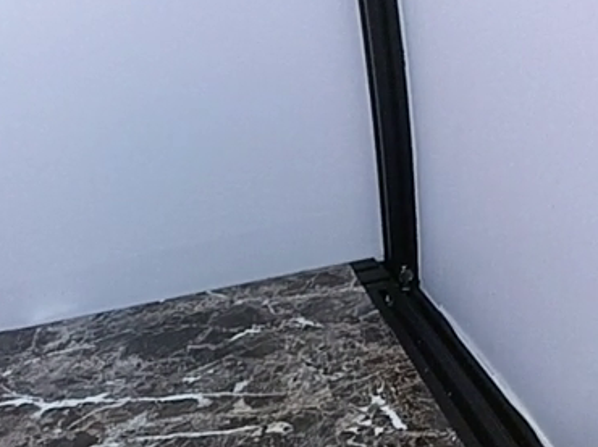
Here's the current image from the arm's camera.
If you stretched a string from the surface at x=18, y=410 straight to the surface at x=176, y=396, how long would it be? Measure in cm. approximately 13.4cm
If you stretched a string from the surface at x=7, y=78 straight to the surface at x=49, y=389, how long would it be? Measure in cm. approximately 29.2cm
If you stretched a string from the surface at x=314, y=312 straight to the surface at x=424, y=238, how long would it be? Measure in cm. approximately 15.1cm
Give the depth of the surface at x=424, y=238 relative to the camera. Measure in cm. approximately 55.0cm
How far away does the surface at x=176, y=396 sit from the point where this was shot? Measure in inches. approximately 15.0in
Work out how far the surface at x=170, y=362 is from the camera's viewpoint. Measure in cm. approximately 42.5cm
